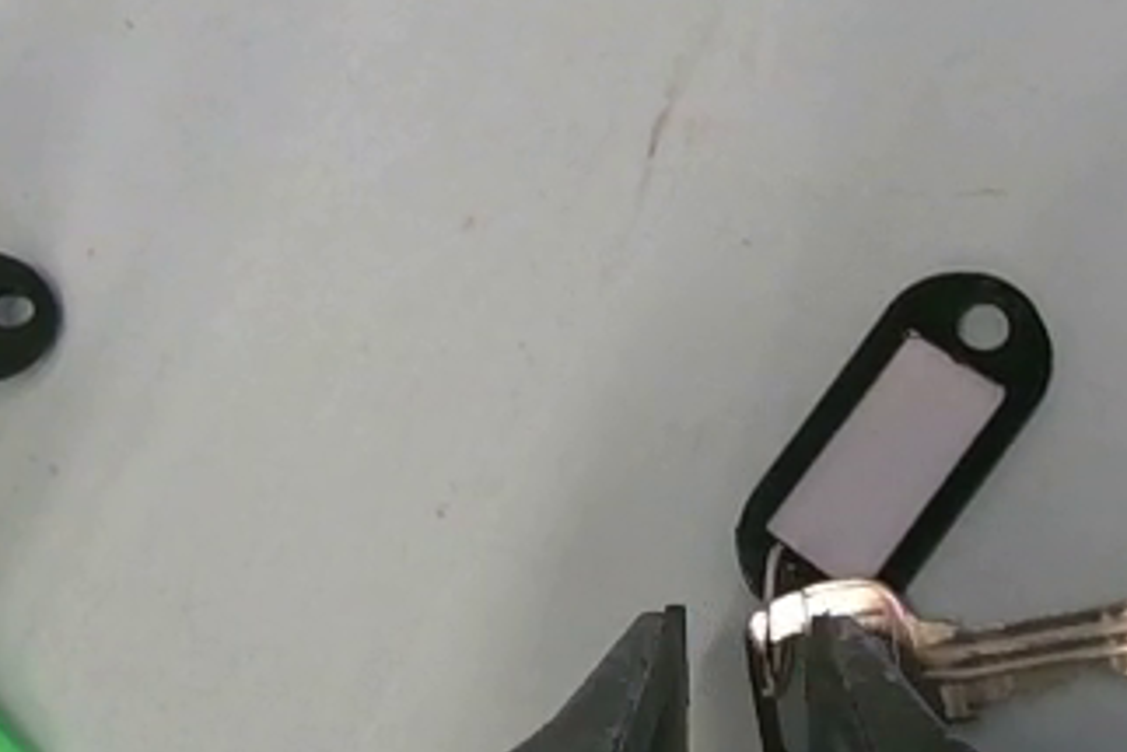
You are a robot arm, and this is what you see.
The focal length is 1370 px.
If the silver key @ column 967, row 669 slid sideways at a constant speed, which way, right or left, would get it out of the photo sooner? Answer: right
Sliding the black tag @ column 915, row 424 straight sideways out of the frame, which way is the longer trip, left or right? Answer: left
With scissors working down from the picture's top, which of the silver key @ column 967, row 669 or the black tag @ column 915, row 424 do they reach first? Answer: the black tag
